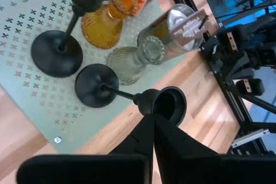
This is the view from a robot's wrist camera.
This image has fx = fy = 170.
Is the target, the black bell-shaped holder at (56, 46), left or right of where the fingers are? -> left
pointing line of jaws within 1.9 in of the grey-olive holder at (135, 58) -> yes
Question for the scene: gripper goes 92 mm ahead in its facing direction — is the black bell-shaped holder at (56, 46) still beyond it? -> yes
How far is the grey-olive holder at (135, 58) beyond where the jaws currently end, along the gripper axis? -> about 15.7 cm
